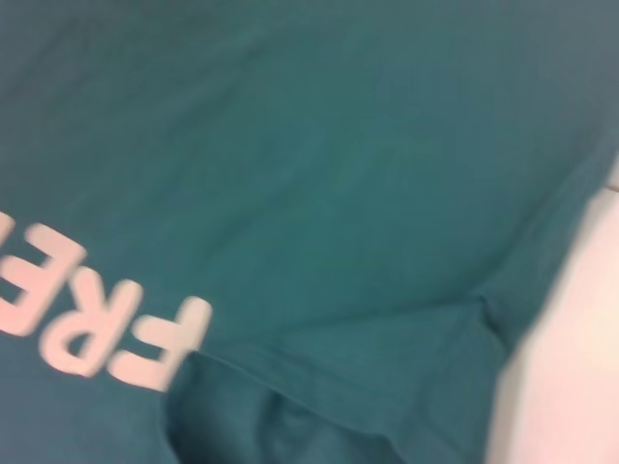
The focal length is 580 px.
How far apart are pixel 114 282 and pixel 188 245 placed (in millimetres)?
40

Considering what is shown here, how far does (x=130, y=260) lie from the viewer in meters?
0.30

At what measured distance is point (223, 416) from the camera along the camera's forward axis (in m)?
0.27

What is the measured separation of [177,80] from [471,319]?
0.21 m

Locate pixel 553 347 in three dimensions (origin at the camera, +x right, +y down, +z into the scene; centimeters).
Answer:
(11.6, 5.6, 28.9)

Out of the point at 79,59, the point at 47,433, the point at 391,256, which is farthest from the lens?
the point at 79,59

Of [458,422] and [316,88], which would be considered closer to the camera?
[458,422]

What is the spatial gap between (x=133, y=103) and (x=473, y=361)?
0.758 feet

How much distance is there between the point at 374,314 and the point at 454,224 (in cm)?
6.7

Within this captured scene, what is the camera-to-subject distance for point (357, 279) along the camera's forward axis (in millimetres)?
297

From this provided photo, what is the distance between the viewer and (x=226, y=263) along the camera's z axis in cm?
29.8

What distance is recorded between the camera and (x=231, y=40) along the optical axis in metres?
0.36

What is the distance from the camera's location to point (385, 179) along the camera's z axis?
1.059 ft

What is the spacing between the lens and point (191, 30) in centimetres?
36.1

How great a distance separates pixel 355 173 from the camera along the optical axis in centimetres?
32.4

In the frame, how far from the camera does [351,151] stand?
1.081 feet

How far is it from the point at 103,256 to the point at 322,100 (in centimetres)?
15.0

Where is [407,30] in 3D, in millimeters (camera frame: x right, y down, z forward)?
(57, -126, 367)

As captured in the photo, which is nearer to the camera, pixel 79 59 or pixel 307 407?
pixel 307 407

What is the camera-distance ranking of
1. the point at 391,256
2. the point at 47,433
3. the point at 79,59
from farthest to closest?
the point at 79,59 > the point at 391,256 > the point at 47,433

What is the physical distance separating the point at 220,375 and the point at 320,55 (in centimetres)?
19.9

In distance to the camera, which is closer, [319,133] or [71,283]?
[71,283]

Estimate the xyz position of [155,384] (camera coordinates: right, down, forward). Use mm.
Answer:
(-74, 70, 272)
